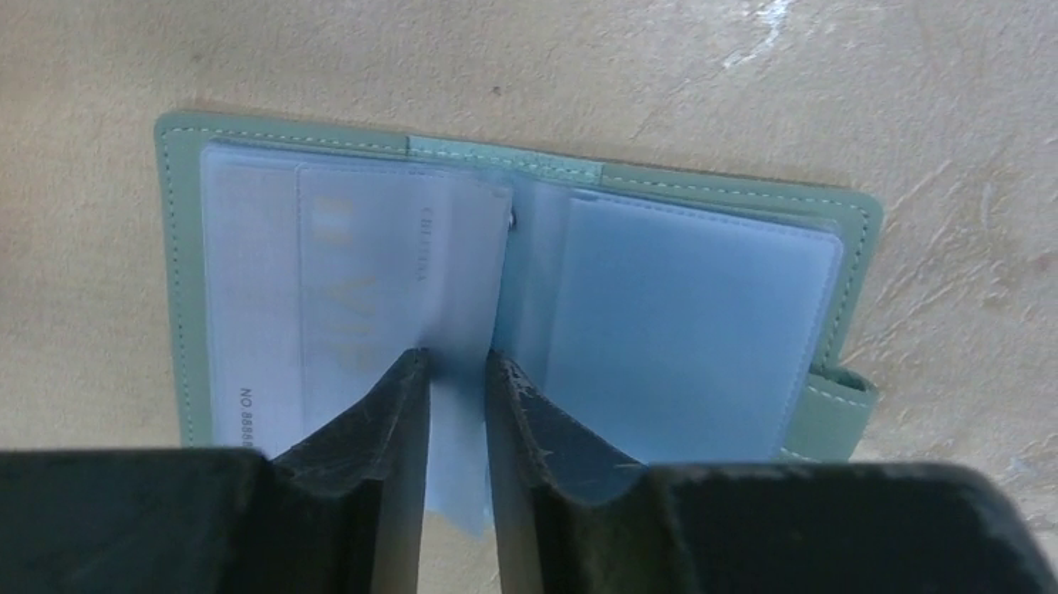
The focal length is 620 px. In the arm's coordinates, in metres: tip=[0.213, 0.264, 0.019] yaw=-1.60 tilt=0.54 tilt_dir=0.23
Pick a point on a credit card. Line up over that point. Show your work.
Credit card: at (323, 282)
Spot straight below the gripper: (461, 362)
Offset right in the picture ≈ -0.034 m
Offset up in the picture ≈ 0.020 m
Picture right, in the arm's axes = (cos(yaw), sin(yaw)) = (cos(-1.60), sin(-1.60)) = (-0.029, -1.000)
Picture up, in the arm's axes = (-sin(yaw), cos(yaw)) = (1.000, -0.029)
Move = offset right × picture right + offset up × picture up = -0.034 × (-0.029, -1.000) + 0.020 × (1.000, -0.029) = (0.021, 0.033) m
New position = tip + move = (0.213, 0.264) + (0.021, 0.033) = (0.234, 0.297) m
Length of the move = √(0.021² + 0.033²) = 0.039 m
Lined up before the move (within 0.02 m)? 0.039 ≥ 0.02, so no
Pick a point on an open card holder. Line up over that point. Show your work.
Open card holder: at (693, 324)
Spot straight below the gripper: (461, 362)
Offset right in the picture ≈ 0.054 m
Offset up in the picture ≈ 0.013 m
Picture right, in the arm's axes = (cos(yaw), sin(yaw)) = (cos(-1.60), sin(-1.60)) = (-0.029, -1.000)
Picture up, in the arm's axes = (-sin(yaw), cos(yaw)) = (1.000, -0.029)
Move = offset right × picture right + offset up × picture up = 0.054 × (-0.029, -1.000) + 0.013 × (1.000, -0.029) = (0.011, -0.054) m
New position = tip + move = (0.213, 0.264) + (0.011, -0.054) = (0.224, 0.210) m
Length of the move = √(0.011² + (-0.054)²) = 0.055 m
Lined up before the move (within 0.02 m)? 0.055 ≥ 0.02, so no
